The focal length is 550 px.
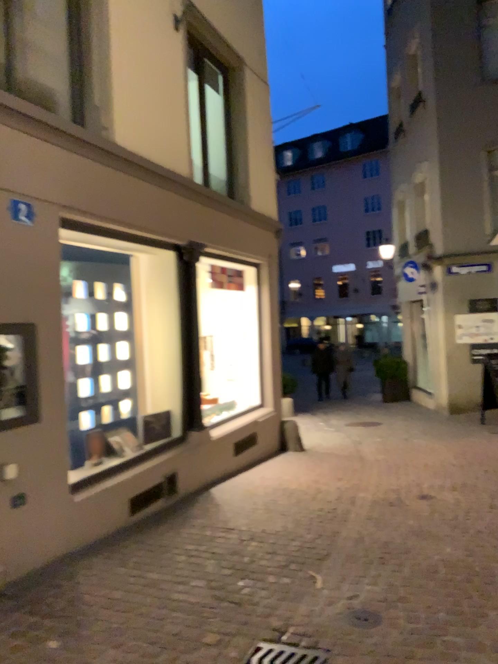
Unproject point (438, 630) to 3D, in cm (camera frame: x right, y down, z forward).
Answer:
(95, 152, 276)

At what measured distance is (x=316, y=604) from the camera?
3084 millimetres

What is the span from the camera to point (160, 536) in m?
4.20

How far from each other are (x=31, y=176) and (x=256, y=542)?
299 centimetres

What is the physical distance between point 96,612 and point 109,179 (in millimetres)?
3063

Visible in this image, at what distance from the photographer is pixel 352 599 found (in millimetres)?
3133

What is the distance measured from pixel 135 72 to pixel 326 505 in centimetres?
415

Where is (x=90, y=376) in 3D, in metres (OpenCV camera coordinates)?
(-1.38, 0.45, 4.87)

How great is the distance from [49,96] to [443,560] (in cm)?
433

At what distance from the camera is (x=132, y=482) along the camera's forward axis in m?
4.63

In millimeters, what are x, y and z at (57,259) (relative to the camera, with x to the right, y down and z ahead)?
(-1313, -450, 3811)

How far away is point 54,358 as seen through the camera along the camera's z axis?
12.3 ft

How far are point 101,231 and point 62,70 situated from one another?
127 cm

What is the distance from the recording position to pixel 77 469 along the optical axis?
4.62 m

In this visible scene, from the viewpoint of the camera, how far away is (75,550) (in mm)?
3896

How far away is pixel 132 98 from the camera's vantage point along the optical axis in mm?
4727

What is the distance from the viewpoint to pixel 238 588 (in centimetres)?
329
